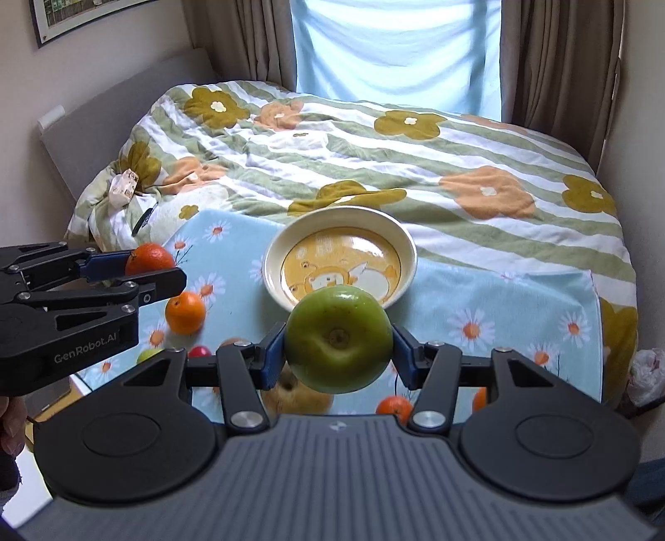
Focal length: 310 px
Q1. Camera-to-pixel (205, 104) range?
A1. 117.7cm

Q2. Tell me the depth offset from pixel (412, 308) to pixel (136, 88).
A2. 71.8cm

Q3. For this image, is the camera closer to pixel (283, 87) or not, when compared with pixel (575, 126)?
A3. No

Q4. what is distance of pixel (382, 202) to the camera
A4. 75.8cm

